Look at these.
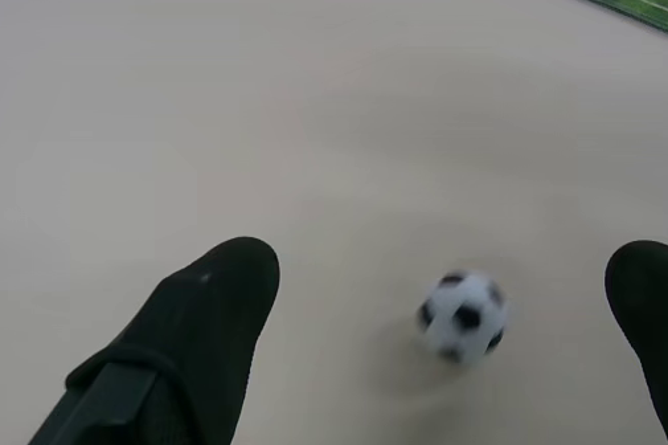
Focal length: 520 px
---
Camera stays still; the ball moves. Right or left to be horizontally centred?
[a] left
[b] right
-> [a] left
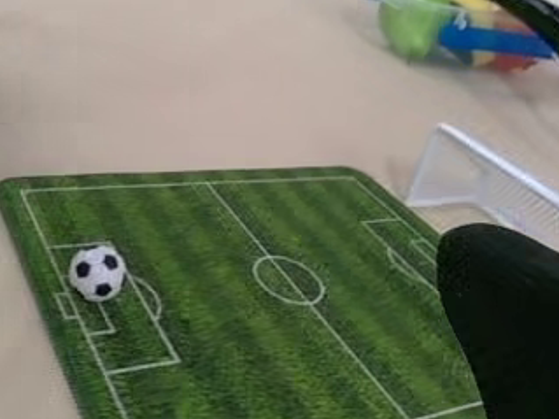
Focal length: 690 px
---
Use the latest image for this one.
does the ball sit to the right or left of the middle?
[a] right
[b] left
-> [b] left
